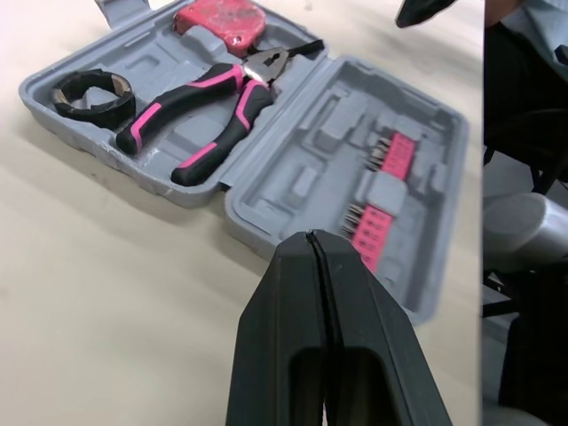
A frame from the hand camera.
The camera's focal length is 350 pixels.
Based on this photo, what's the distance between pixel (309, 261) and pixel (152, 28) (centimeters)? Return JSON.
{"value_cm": 23.9}
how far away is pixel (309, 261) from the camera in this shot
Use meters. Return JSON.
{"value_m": 0.073}
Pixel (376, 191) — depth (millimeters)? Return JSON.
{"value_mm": 202}
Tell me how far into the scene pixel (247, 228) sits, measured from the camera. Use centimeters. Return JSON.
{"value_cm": 16.6}
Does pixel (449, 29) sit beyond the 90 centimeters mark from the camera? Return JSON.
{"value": false}
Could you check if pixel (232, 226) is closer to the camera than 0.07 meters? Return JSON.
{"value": false}
